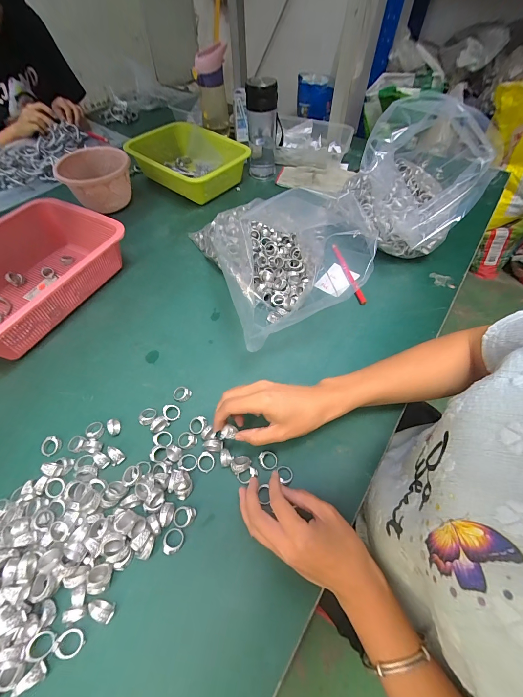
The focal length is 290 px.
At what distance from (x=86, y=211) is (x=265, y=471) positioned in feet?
1.811

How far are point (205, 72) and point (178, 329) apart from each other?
79.3 centimetres

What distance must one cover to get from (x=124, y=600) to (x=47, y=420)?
24.3 cm

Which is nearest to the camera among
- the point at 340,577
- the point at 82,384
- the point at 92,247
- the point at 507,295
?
the point at 340,577

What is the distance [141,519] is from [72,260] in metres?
0.506

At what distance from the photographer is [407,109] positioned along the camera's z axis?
1.343ft

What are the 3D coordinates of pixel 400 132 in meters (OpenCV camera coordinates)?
(0.204, -0.317, 0.428)

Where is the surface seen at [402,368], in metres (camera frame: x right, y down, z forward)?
(0.166, 0.023, 0.344)

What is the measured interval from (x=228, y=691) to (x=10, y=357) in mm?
480

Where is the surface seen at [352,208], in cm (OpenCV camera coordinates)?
(12.4, -19.0, 39.8)

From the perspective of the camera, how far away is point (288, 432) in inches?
12.16

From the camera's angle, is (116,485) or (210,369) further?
(210,369)

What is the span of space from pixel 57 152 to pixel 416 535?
1148 millimetres

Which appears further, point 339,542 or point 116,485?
point 116,485

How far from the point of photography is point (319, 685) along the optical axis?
0.752 meters

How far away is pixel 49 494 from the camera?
33.9 cm

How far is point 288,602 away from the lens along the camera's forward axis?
0.290m

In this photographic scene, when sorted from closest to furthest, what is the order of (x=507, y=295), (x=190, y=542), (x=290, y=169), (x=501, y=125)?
(x=190, y=542) < (x=290, y=169) < (x=501, y=125) < (x=507, y=295)

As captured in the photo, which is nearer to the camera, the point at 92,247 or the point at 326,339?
the point at 326,339

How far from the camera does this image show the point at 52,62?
0.977 m

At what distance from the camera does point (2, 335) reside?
0.407m

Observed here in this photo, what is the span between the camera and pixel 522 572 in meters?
0.151

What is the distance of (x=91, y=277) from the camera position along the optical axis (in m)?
0.496
